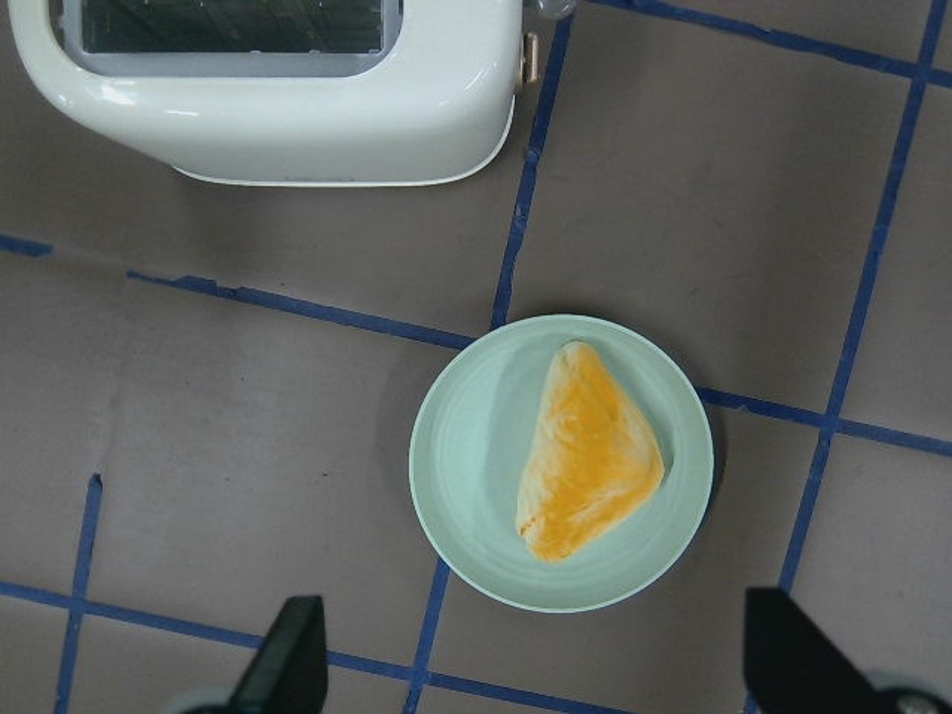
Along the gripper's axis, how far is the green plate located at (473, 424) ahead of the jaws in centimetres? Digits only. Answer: 30.4
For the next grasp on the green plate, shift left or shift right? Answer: left
